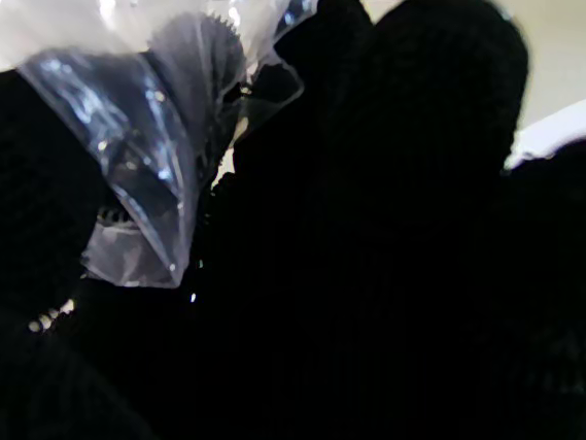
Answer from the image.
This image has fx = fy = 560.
Query: Is the spot at [538, 5] at less than 50 cm from the camera? Reply YES or NO.
Result: YES.
Query: Where along the depth axis is the spot at [25, 168], counting from the camera? Reply in plain English.
Result: The scene depth at the spot at [25, 168] is 6.5 cm.
Query: Work out whether the spot at [560, 114] or the spot at [30, 178] is the more distant one. Reply in plain English.
Result: Of the spot at [560, 114] and the spot at [30, 178], the one farther from the camera is the spot at [560, 114].
Query: How much is the distance from the spot at [25, 168] to the spot at [538, 5]? Reply in plain English.
Result: The vector from the spot at [25, 168] to the spot at [538, 5] has a length of 36.4 cm.
